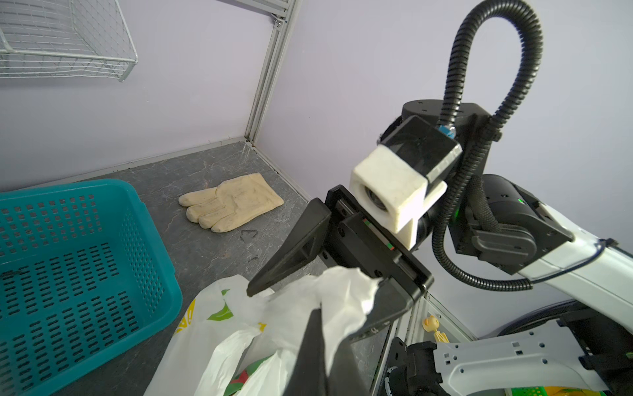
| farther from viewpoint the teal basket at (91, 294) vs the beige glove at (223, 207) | beige glove |
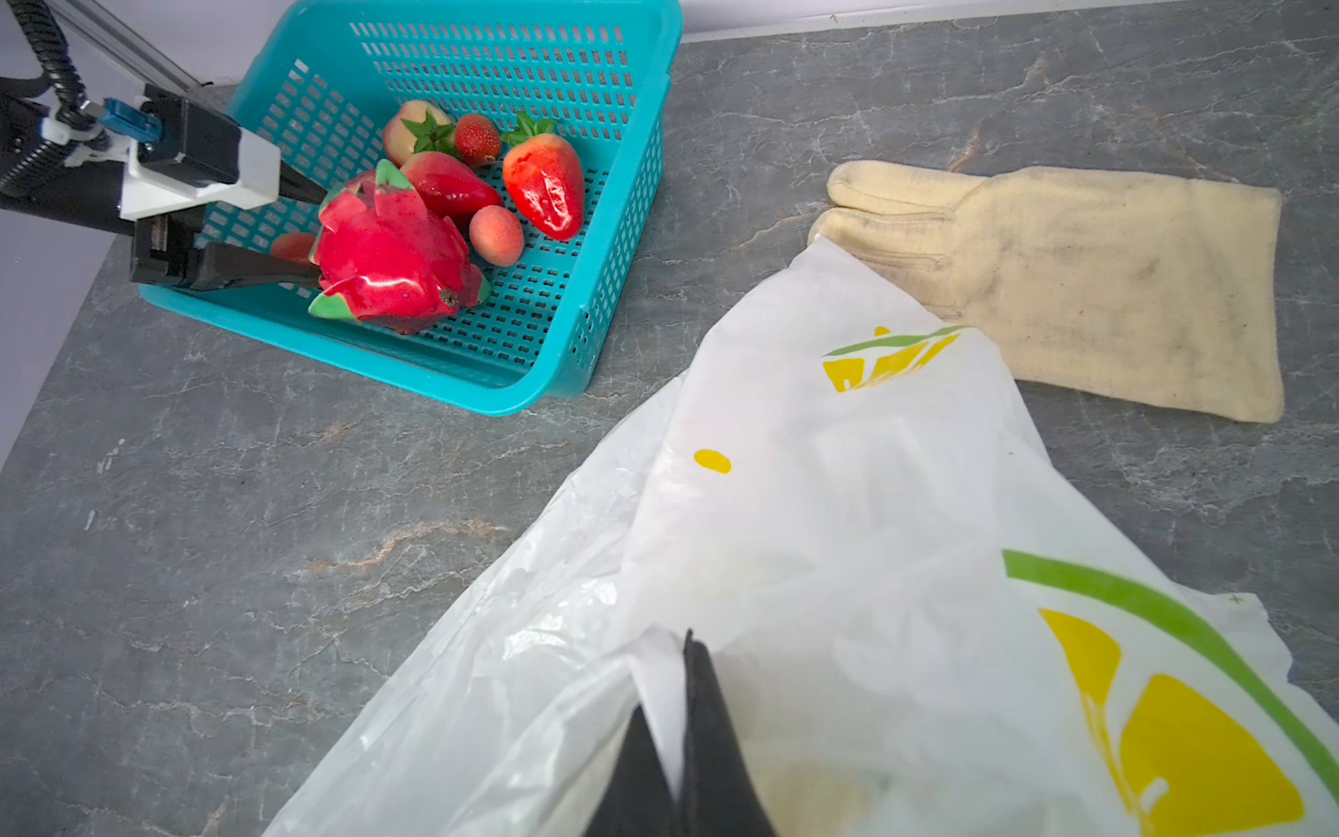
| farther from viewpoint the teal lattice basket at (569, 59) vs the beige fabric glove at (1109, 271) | teal lattice basket |
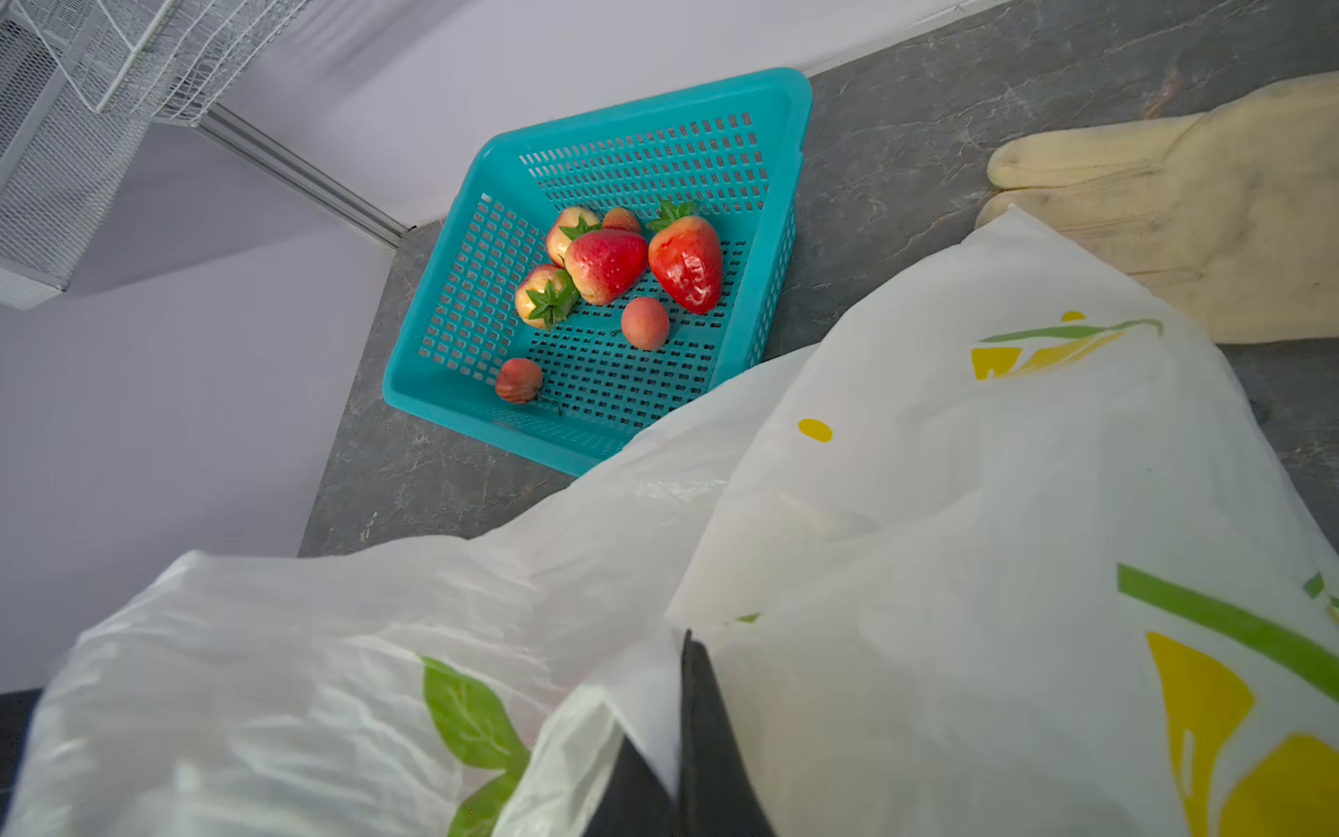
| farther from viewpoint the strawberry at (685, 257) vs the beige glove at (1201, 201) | strawberry |
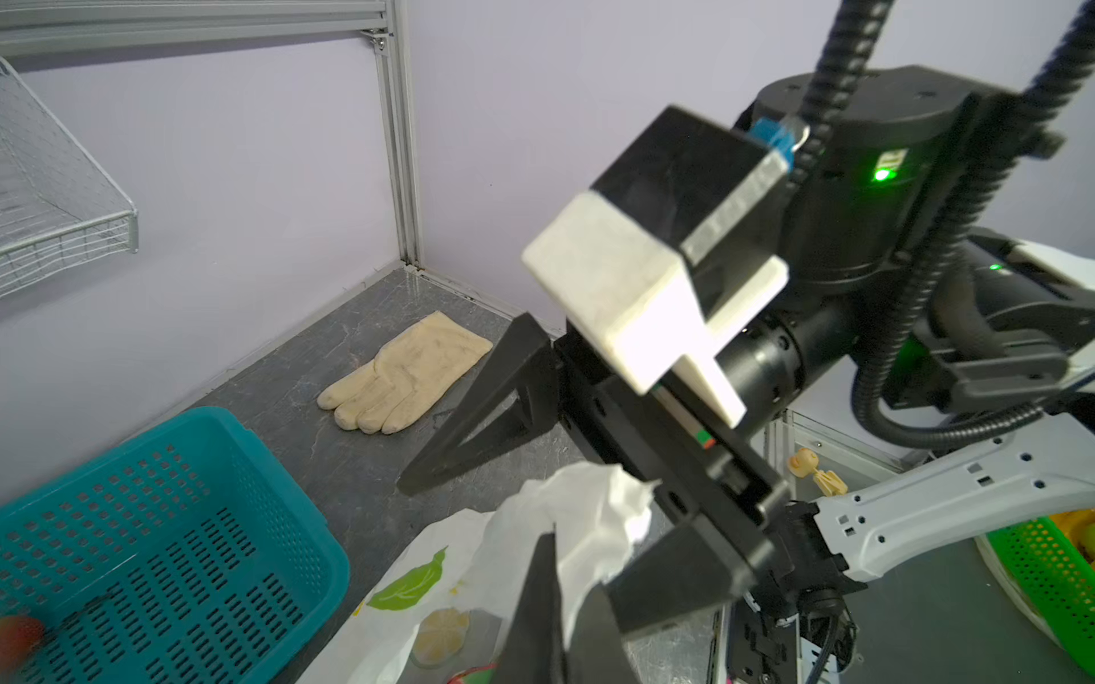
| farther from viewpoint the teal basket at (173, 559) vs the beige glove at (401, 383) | beige glove |
